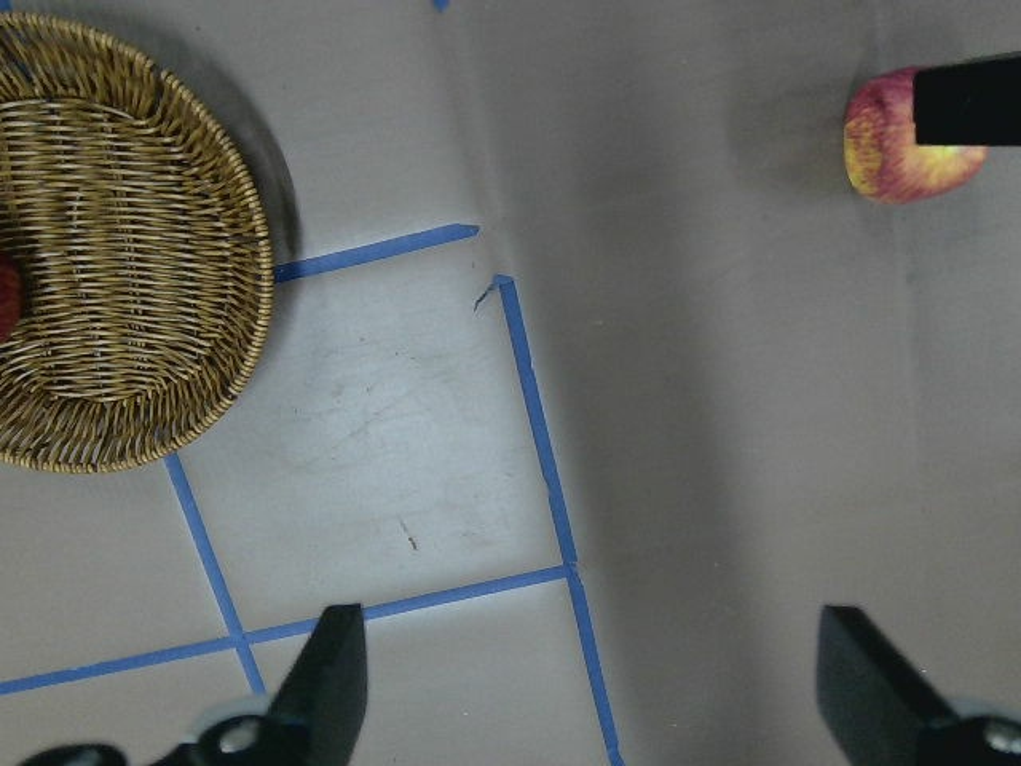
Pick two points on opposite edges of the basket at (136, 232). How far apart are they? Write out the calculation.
True size ≈ 22.7 cm
Edge pixels: (136, 50), (136, 465)
Apparent size = 465 − 50 = 415 px
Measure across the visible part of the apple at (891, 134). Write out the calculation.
True size ≈ 7.1 cm
Edge pixels: (856, 93), (941, 192)
Apparent size = √((941 − 856)² + (192 − 93)²) = 130 px
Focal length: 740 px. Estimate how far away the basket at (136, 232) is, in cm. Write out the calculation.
Distance from the camera = focal length × true size / apparent size = 740 × 22.7 / 415 = 40.5 cm
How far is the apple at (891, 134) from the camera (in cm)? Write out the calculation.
Distance from the camera = focal length × true size / apparent size = 740 × 7.1 / 130 = 40.4 cm
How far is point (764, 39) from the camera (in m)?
0.412
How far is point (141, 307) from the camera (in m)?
0.437
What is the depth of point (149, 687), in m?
0.510
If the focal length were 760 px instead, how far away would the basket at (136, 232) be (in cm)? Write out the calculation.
Distance from the camera = focal length × true size / apparent size = 760 × 22.7 / 415 = 41.6 cm
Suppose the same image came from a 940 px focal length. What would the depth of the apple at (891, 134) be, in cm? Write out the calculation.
Distance from the camera = focal length × true size / apparent size = 940 × 7.1 / 130 = 51.3 cm
